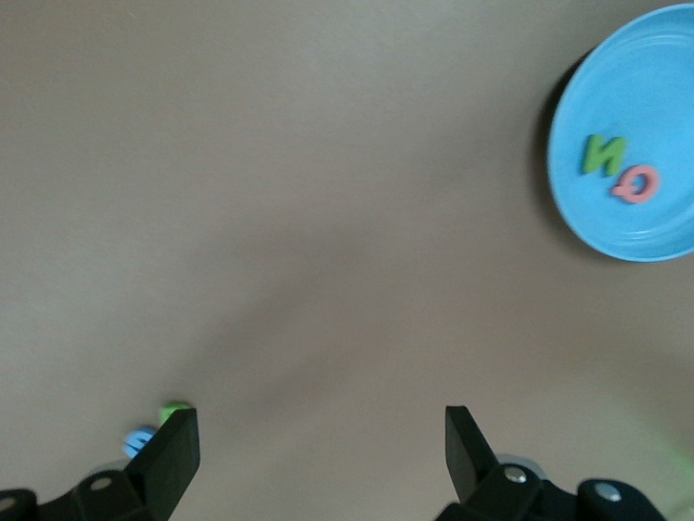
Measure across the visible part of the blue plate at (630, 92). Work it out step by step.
True size ≈ 18.0 cm
Opposite edges: (620, 28), (620, 257)
Size in the image = 257 − 28 = 229 px
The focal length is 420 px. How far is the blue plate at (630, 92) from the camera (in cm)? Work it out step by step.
Depth = focal length × true size / size in the image = 420 × 18.0 / 229 = 33.0 cm
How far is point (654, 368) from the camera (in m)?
0.418
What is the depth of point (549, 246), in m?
0.376
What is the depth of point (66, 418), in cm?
38.7
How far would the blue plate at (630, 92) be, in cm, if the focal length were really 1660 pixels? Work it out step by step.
Depth = focal length × true size / size in the image = 1660 × 18.0 / 229 = 130.5 cm
